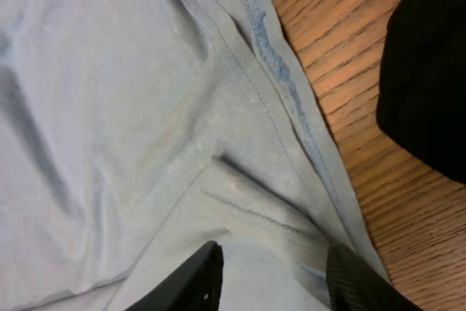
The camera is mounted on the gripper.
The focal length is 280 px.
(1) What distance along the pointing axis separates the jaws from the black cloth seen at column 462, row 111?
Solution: Along where the gripper points, the separation between its tips and the black cloth seen at column 462, row 111 is 4.0 centimeters.
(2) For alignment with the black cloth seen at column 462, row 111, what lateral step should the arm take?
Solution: Seen from the wrist camera, the black cloth seen at column 462, row 111 is offset from the fingertips by 7.8 centimeters to the right.
